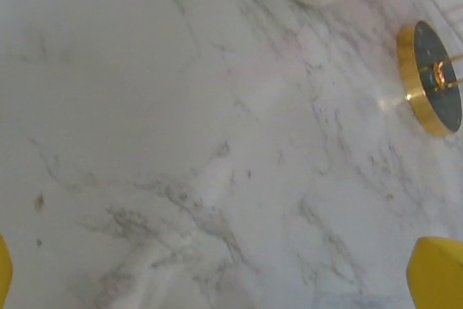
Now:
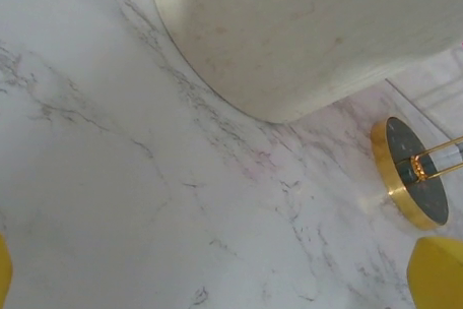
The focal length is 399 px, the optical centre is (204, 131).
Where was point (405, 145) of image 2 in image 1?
[430, 51]
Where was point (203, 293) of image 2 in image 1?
[225, 147]
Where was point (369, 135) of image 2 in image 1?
[395, 37]
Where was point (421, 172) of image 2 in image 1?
[442, 80]
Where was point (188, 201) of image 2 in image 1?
[216, 61]
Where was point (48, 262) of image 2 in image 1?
[84, 89]
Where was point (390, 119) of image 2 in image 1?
[419, 23]
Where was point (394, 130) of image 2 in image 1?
[422, 34]
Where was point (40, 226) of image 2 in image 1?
[76, 55]
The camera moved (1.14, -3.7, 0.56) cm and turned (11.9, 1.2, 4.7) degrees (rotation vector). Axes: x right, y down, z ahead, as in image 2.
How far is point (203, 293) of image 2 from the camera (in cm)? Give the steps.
Match in image 1: (225, 147)
Lens distortion: small
Corrected for the turn = (225, 147) rotated by (-11.9, -1.2, -4.7) degrees = (222, 230)
Parallax in y = 230 - 293 = -63 px
Pixels from centre = 230 - 131 = 99 px
Depth = (focal length * move down - pixels from centre * move ahead) / parallax = (399 * (-3.7) - 99 * 0.56) / (-63) = (-1476.3 - 55.44) / (-63) = -1531.74 / (-63) = 24.3 cm
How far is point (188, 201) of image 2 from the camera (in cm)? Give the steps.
Match in image 1: (216, 61)
Lens distortion: small
Corrected for the turn = (216, 61) rotated by (-11.9, -1.2, -4.7) degrees = (205, 144)
Parallax in y = 144 - 201 = -57 px
Pixels from centre = 144 - 131 = 13 px
Depth = (focal length * move down - pixels from centre * move ahead) / parallax = (399 * (-3.7) - 13 * 0.56) / (-57) = (-1476.3 - 7.28) / (-57) = -1483.58 / (-57) = 26.0 cm
